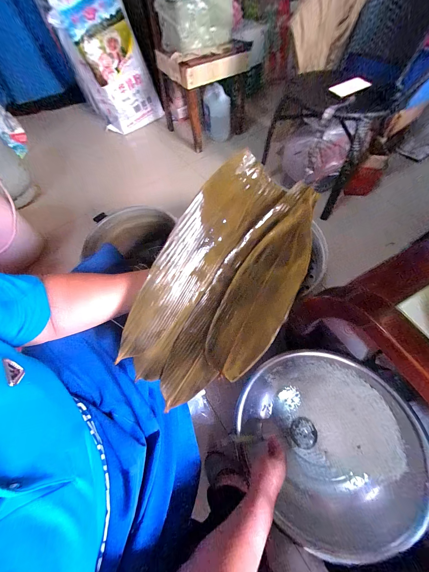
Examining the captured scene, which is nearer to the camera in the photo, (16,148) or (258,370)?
(258,370)

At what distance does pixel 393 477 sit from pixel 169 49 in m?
1.787

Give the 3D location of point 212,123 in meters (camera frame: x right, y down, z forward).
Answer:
(-0.014, -0.975, 1.263)

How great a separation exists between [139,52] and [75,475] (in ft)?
5.516

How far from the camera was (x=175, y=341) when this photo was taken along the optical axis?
326mm

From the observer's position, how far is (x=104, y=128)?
152.2 centimetres

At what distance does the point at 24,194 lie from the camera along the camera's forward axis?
3.890 ft

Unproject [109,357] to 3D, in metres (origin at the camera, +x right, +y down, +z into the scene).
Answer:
(-0.187, 0.128, 0.375)

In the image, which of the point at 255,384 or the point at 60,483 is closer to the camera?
the point at 60,483

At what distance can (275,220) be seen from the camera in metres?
0.340

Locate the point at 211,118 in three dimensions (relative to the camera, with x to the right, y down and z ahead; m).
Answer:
(-0.017, -0.974, 1.222)

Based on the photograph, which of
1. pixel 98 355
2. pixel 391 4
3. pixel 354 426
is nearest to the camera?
pixel 98 355

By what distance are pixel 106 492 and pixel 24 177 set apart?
1383 mm

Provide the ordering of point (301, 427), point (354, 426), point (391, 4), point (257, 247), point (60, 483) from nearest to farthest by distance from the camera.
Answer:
point (60, 483)
point (257, 247)
point (354, 426)
point (301, 427)
point (391, 4)

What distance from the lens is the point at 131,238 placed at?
2.871ft

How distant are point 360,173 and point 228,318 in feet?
3.417

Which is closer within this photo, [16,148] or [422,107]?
[422,107]

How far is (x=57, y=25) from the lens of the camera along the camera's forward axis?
1.262 metres

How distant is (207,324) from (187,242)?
13.0 centimetres

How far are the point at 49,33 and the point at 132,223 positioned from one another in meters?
1.716

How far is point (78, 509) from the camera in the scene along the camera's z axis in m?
0.194

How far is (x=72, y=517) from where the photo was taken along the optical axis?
186mm

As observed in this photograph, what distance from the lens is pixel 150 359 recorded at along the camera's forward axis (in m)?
0.321
